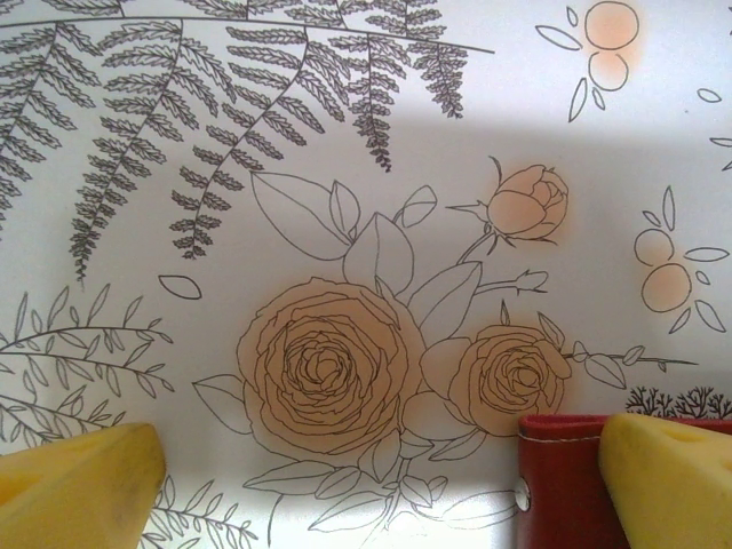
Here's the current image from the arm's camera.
In three-dimensional space, how far apart are pixel [525, 224] and pixel [524, 526]? Answer in a sentence.
Answer:
Pixel [524, 526] lies at a distance from pixel [525, 224] of about 7 cm.
If I'm looking through this camera, how far away is pixel [470, 144]? Answer in a sentence.
Answer:
Seen from the camera, pixel [470, 144] lies at a depth of 10 cm.
What depth would a depth sensor at the camera report for pixel [700, 324]? Answer in a sentence.
Answer:
The distance from the camera to pixel [700, 324] is 10 cm.
pixel [525, 224] further than 20 cm from cam
True or false?
Answer:
false
How far does the camera sit from pixel [332, 488]? Answer in a sentence.
Answer:
Pixel [332, 488] is at a depth of 10 cm.
Please estimate how far pixel [332, 488] lies from pixel [700, 324]. Answer in a sentence.
Answer:
The estimated distance from pixel [700, 324] to pixel [332, 488] is 9 cm.
what is distance of pixel [50, 254] to the camera
Answer in a sentence.
Answer:
Relative to the camera, pixel [50, 254] sits at a depth of 9 cm.
How much distance lies between pixel [333, 265] and pixel [50, 254], point to point? Answer in a sentence.
Answer:
The distance of pixel [333, 265] from pixel [50, 254] is about 6 cm.
